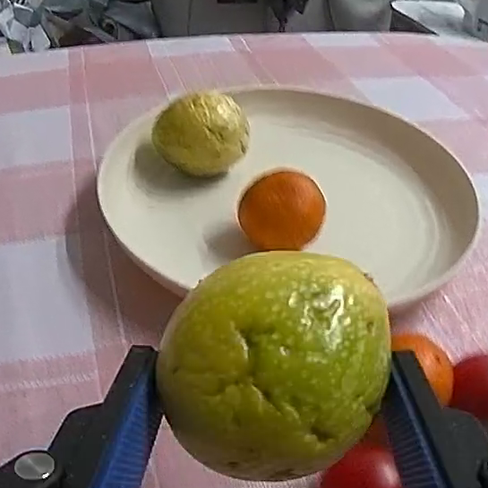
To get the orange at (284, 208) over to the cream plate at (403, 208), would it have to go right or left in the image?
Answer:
Right
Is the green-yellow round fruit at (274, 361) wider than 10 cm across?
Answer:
No
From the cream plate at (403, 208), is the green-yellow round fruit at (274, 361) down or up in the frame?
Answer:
Down
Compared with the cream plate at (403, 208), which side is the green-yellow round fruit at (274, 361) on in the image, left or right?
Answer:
Left
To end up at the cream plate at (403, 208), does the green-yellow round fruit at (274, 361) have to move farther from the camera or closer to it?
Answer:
Farther
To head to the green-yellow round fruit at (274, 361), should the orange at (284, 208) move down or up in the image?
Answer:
Down
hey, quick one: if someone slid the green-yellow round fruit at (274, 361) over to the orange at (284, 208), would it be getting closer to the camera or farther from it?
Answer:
Farther
